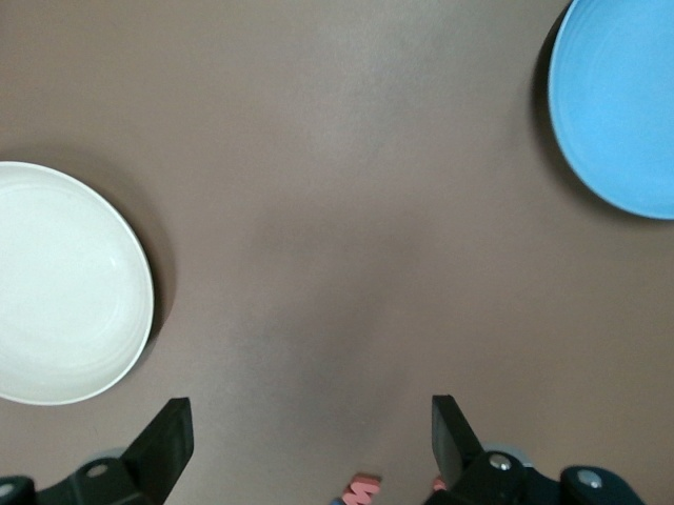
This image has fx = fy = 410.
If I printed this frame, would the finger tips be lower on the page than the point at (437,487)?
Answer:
No.
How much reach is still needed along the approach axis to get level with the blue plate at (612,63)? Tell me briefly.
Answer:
About 149 mm along the axis.
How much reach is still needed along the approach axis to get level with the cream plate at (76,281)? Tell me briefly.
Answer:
About 175 mm along the axis.
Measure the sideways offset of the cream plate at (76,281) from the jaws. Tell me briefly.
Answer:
204 mm to the left, more or less.
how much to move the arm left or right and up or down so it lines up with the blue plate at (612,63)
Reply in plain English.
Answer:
211 mm to the right and 182 mm up, then it's aligned.
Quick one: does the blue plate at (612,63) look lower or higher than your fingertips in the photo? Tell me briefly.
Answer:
The blue plate at (612,63) is higher in the photo.
